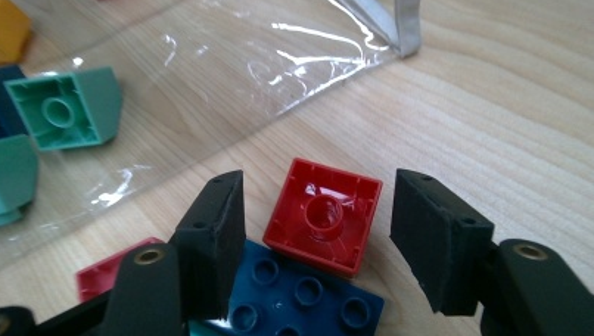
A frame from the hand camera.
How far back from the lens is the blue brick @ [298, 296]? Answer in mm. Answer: 106 millimetres.
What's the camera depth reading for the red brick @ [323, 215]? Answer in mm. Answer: 110 millimetres.
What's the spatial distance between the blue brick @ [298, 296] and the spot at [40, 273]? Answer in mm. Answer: 111 millimetres.
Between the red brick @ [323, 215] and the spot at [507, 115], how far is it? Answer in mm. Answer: 91 millimetres.
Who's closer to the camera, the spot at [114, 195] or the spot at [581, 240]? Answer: The spot at [581, 240].
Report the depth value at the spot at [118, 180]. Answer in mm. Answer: 145 millimetres.
